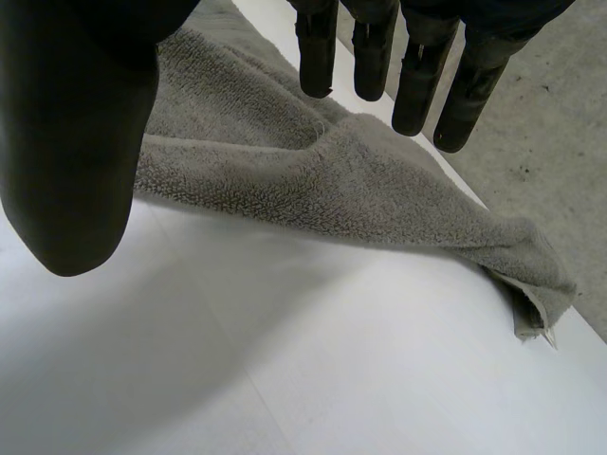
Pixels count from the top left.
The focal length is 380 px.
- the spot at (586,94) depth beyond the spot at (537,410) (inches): 7.6
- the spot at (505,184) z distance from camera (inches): 22.7
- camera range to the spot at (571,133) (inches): 20.3
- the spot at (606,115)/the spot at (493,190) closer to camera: spot at (606,115)
